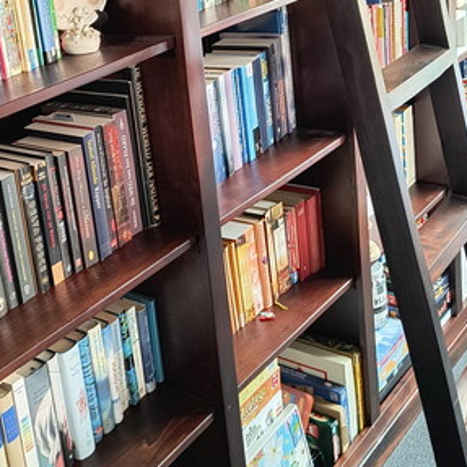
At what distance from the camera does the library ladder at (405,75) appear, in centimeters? 180.2
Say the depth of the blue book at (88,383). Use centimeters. 177.4
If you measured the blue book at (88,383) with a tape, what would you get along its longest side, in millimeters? 188
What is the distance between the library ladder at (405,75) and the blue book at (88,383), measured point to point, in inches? 30.0
